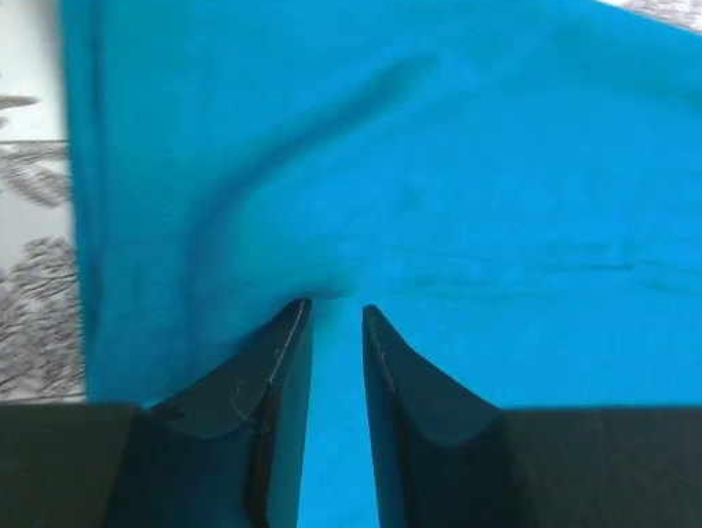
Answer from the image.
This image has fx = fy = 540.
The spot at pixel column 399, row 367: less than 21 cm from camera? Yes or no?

yes

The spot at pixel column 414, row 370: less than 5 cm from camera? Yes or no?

no

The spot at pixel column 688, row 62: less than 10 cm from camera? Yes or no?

no

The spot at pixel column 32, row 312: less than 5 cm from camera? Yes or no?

no

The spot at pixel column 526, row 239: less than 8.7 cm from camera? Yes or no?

no

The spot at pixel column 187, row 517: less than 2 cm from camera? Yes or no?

no

